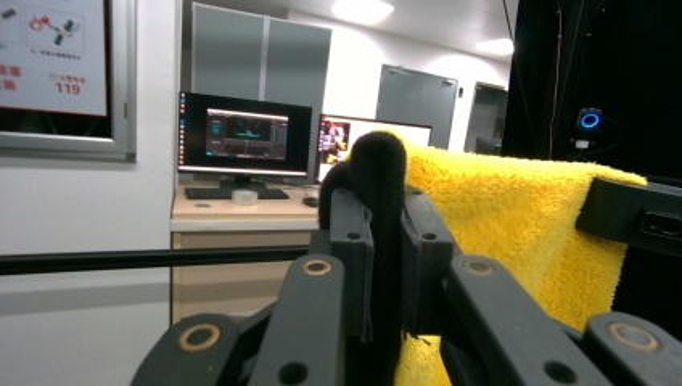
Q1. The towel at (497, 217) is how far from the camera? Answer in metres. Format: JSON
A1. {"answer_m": 0.154}

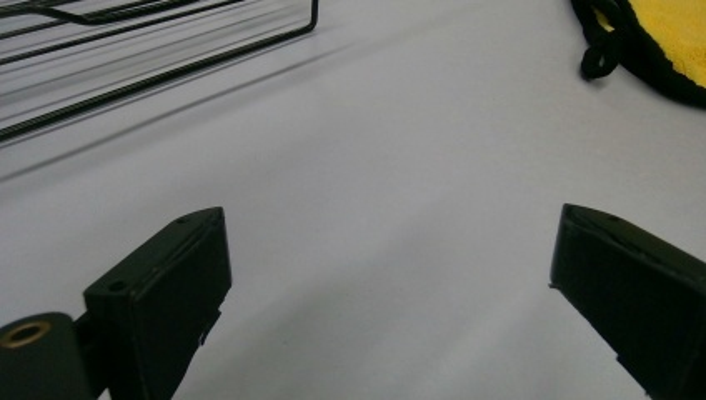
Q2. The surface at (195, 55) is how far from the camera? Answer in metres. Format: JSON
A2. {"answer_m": 0.215}

